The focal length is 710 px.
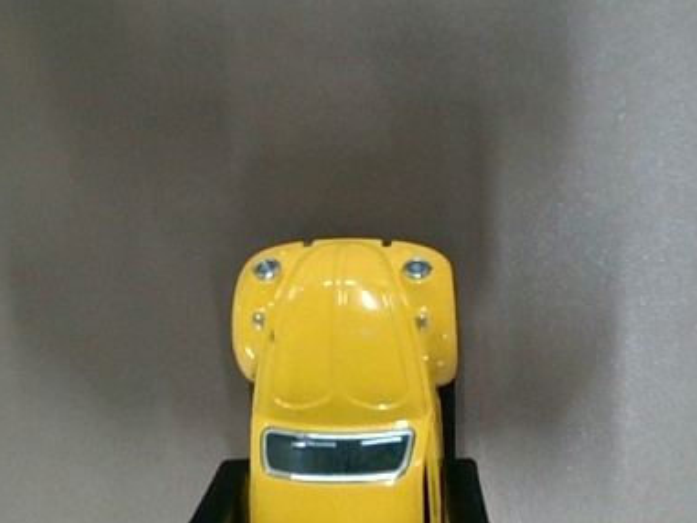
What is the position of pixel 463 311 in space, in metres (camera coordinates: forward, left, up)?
(0.161, -0.026, -0.011)

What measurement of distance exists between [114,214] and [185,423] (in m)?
0.053

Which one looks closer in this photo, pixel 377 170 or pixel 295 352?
pixel 295 352

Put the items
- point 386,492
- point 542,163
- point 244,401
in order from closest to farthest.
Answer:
point 386,492
point 542,163
point 244,401

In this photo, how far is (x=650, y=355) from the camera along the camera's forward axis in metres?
0.156

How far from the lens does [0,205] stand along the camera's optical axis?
17.4 cm

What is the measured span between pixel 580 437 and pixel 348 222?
74 millimetres

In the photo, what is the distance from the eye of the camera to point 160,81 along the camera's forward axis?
0.530 ft

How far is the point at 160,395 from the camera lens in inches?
6.97

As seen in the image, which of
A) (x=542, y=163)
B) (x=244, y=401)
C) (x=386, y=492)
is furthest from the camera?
(x=244, y=401)

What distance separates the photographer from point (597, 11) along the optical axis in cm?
14.4

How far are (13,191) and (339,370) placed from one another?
0.311 feet

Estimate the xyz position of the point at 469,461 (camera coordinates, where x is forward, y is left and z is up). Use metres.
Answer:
(0.156, -0.027, -0.044)

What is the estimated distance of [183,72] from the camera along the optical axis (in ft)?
0.525

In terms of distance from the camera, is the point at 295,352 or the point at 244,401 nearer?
the point at 295,352

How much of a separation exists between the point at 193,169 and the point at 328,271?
0.047 m

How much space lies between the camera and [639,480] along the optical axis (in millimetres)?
162

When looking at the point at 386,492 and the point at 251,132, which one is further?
the point at 251,132

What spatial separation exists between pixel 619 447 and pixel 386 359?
2.65 inches

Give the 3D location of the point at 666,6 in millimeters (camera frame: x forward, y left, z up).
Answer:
(141, -66, 53)

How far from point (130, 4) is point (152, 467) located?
111mm

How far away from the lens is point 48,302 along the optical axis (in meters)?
0.177

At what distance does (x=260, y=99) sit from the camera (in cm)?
15.9
